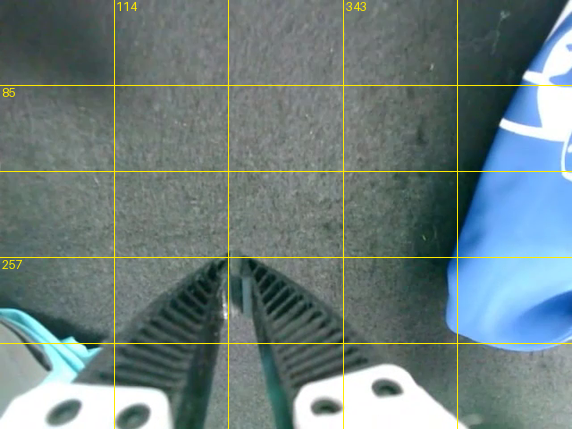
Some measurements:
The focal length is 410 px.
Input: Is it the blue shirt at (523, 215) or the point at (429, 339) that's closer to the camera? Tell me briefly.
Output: The blue shirt at (523, 215).
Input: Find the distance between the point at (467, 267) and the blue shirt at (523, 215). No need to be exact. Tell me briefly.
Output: Approximately 3 cm.
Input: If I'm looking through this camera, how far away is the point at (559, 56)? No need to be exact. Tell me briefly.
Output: About 16 cm.
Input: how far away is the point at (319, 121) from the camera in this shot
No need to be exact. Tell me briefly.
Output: Roughly 19 cm.
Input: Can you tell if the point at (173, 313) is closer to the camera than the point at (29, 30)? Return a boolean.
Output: True
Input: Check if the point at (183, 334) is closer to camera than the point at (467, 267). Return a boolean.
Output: True
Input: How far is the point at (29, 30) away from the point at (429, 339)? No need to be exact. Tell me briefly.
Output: I get 25 cm.
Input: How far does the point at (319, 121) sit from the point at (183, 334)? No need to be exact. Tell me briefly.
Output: That's roughly 12 cm.
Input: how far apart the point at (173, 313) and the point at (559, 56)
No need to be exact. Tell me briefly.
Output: About 17 cm, straight-line.
